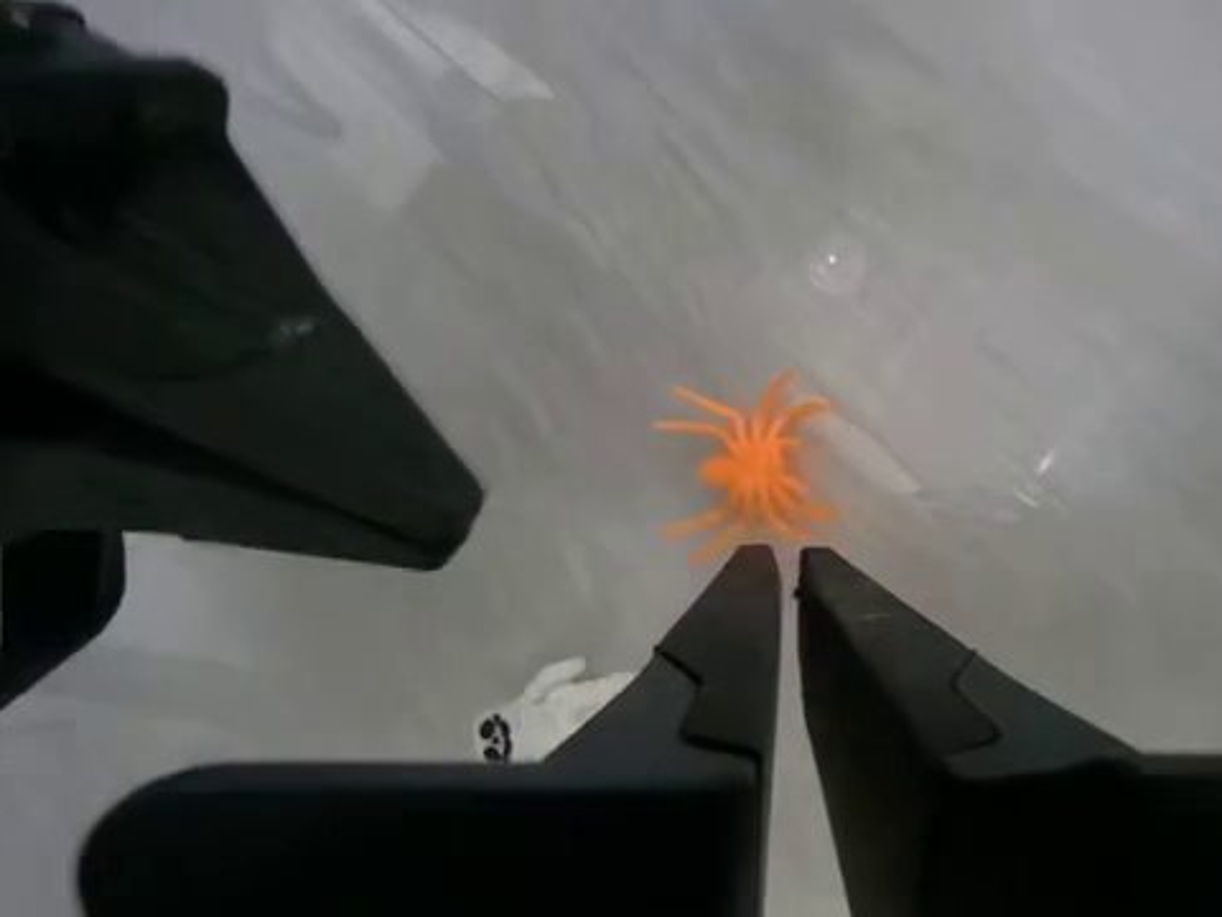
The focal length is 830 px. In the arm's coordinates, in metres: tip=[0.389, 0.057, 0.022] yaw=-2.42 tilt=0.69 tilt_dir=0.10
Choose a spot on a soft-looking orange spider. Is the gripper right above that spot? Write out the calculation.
Soft-looking orange spider: at (749, 469)
Where the gripper would land: (880, 576)
Offset right in the picture ≈ -0.023 m
Offset up in the picture ≈ 0.016 m
Picture right, in the arm's axes = (cos(yaw), sin(yaw)) = (cos(-2.42), sin(-2.42)) = (-0.751, -0.661)
Picture up, in the arm's axes = (-sin(yaw), cos(yaw)) = (0.661, -0.751)
Move = offset right * picture right + offset up * picture up = -0.023 * (-0.751, -0.661) + 0.016 * (0.661, -0.751) = (0.028, 0.003) m
Target = tip + move = (0.389, 0.057) + (0.028, 0.003) = (0.417, 0.060) m
Length of the move = sqrt(0.028^2 + 0.003^2) = 0.028 m
Lined up (within 0.02 m)? 0.028 >= 0.02, so no
